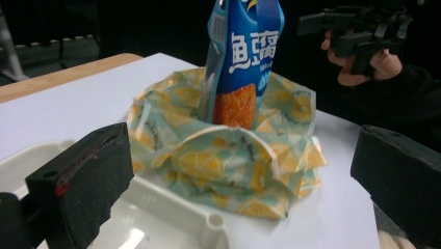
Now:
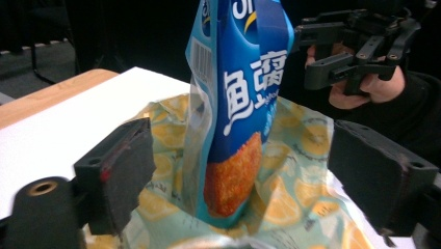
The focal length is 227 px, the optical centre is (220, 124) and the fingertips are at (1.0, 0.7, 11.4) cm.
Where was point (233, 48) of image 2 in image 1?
[238, 19]
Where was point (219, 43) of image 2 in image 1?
[230, 13]
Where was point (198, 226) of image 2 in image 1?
[208, 124]
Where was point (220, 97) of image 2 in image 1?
[228, 47]
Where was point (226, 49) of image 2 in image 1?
[234, 18]
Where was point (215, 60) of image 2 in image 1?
[227, 24]
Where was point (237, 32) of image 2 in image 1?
[242, 9]
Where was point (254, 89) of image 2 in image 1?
[251, 51]
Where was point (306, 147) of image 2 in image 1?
[294, 115]
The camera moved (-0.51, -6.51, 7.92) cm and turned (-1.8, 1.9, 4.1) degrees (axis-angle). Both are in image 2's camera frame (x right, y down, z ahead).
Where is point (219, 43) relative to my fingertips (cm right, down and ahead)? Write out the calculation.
Match in image 1: (230, 13)
Lens distortion: small
Without the rotation = (230, 13) rotated by (1.8, -1.9, -4.1) degrees = (214, 4)
Disparity in y = 4 − 43 = -39 px
Pixels from centre = 4 − 124 = -120 px
Depth = (focal length × move down − pixels from centre × move ahead) ÷ disparity = (227 × (-6.51) − (-120) × 7.92) ÷ (-39) = (-1477.77 − (-950.4)) ÷ (-39) = -527.37 ÷ (-39) = 13.5 cm
Right of the camera = (x − centre x) × depth ÷ focal length = (219 − 220) × 13.5 ÷ 227 = -0.1 cm
Down from the camera = (y − centre y) × depth ÷ focal length = (43 − 124) × 13.5 ÷ 227 = -4.8 cm
Offset = (right, down, depth) − fingertips = (-0.1, -4.8, 13.5) − (1.0, 0.7, 11.4) = (-1.1, -5.5, 2.1) cm
If I closed now, would that point be between the fingertips? no
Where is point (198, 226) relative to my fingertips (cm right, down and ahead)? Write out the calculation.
Match in image 1: (208, 124)
Lens distortion: small
Without the rotation = (208, 124) rotated by (1.8, -1.9, -4.1) degrees = (200, 118)
Disparity in y = 118 − 226 = -108 px
Pixels from centre = 118 − 124 = -6 px
Depth = (focal length × move down − pixels from centre × move ahead) ÷ disparity = (227 × (-6.51) − (-6) × 7.92) ÷ (-108) = (-1477.77 − (-47.52)) ÷ (-108) = -1430.25 ÷ (-108) = 13.2 cm
Right of the camera = (x − centre x) × depth ÷ focal length = (198 − 220) × 13.2 ÷ 227 = -1.3 cm
Down from the camera = (y − centre y) × depth ÷ focal length = (226 − 124) × 13.2 ÷ 227 = 5.9 cm
Offset = (right, down, depth) − fingertips = (-1.3, 5.9, 13.2) − (1.0, 0.7, 11.4) = (-2.3, 5.2, 1.8) cm
If I closed now, would that point be between the fingertips? no
